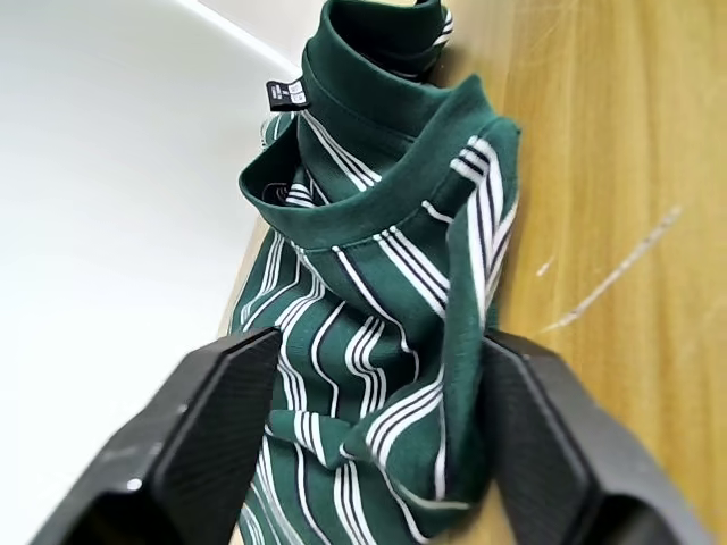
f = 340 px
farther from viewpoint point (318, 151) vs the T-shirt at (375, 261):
point (318, 151)
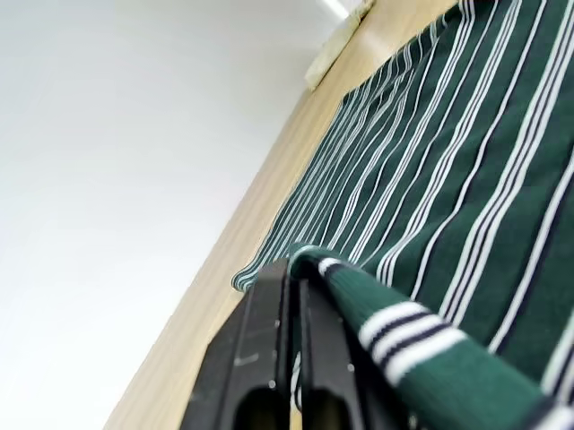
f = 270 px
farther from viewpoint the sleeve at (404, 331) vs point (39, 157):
point (39, 157)
